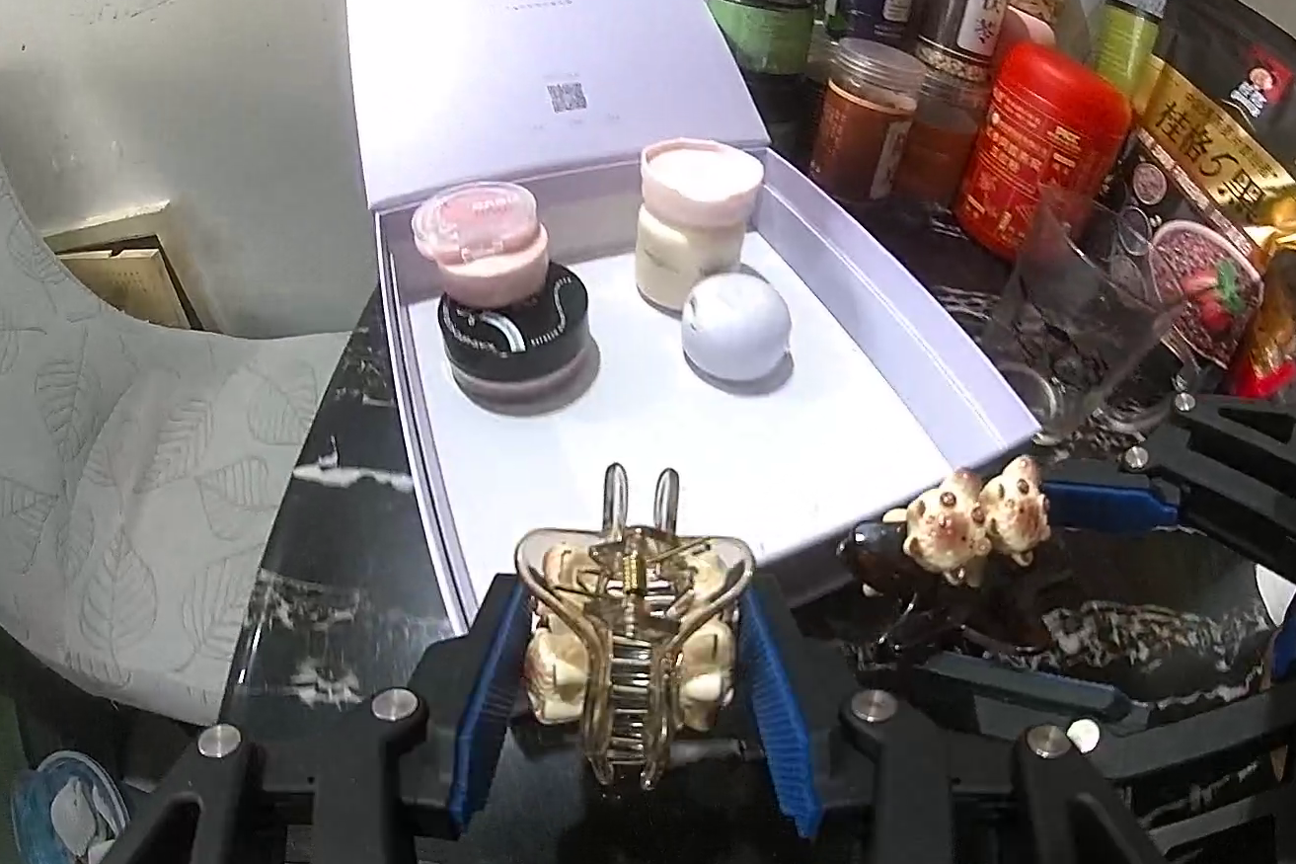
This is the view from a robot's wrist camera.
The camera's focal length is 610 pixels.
The horizontal direction the open lilac box @ (863, 377) must move in the image to reach the black jar is left.
Horizontal move in the image needed to bring the red canister to the black jar: left.
With the black jar as the reference, the pale round case @ (739, 333) lies to the right in the picture.
the on-screen vertical direction for getting the black jar to the red canister is up
In image terms, the vertical direction the red canister must move to reach the pale round case @ (739, 333) is down.
